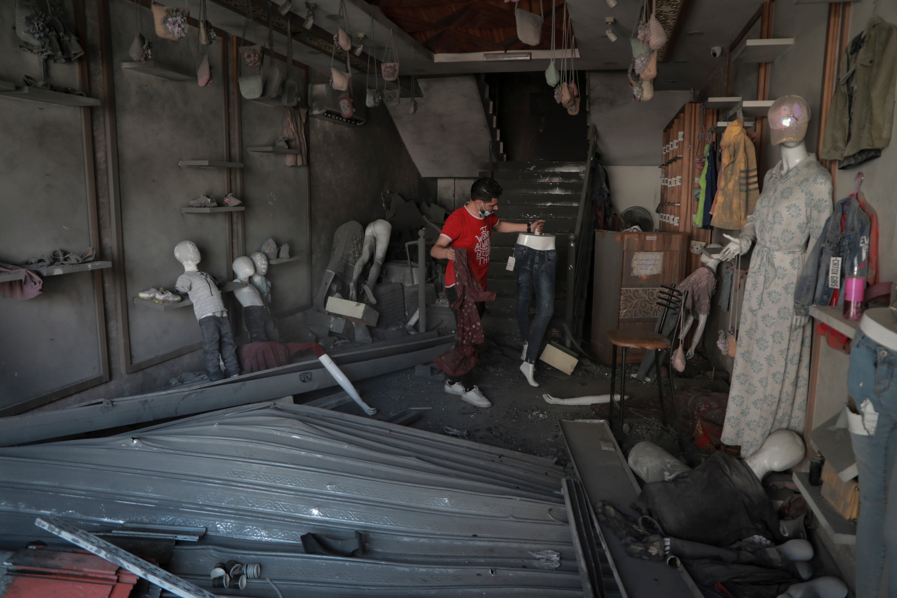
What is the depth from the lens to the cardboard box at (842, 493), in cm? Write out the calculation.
Edges: (825, 460), (856, 519)
Real span across the view ≈ 23.7 cm
Span in pixels = √((856 - 825)² + (519 - 460)²) = 67 px
Focal length ≈ 570 px
Distance = focal length · real span / span in pixels = 570 · 23.7 / 67 = 201.6 cm
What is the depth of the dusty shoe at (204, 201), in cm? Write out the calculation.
Edges: (188, 204), (217, 204)
Real span across the view ≈ 24.5 cm
Span in pixels = 217 - 188 = 29 px
Distance = focal length · real span / span in pixels = 570 · 24.5 / 29 = 481.6 cm
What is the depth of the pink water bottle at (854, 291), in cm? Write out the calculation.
Edges: (856, 255), (852, 320)
Real span across the view ≈ 23.2 cm
Span in pixels = √((856 - 852)² + (320 - 255)²) = 65 px
Distance = focal length · real span / span in pixels = 570 · 23.2 / 65 = 203.4 cm
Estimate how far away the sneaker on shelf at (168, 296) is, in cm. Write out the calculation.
Edges: (157, 292), (182, 300)
Real span across the view ≈ 19.5 cm
Span in pixels = √((182 - 157)² + (300 - 292)²) = 26 px
Distance = focal length · real span / span in pixels = 570 · 19.5 / 26 = 427.5 cm
